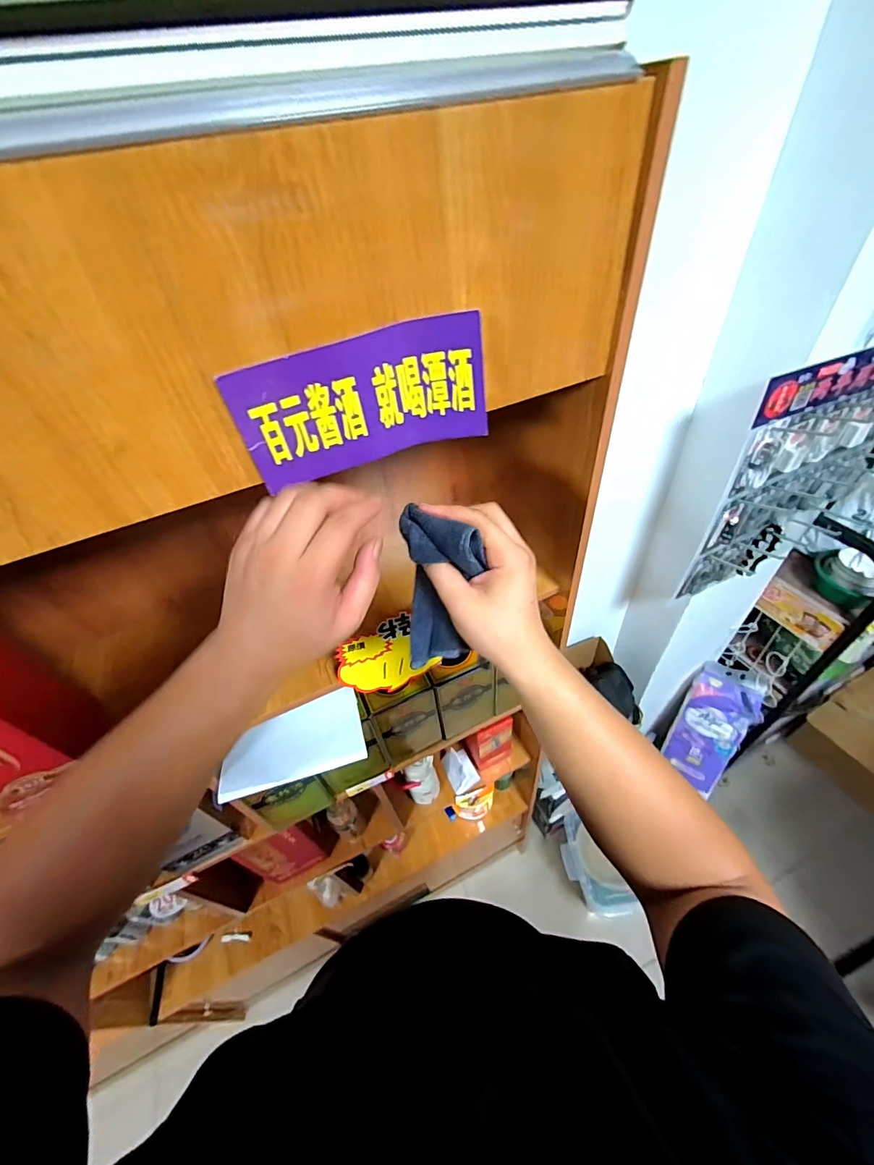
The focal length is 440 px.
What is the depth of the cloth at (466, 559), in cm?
37.2
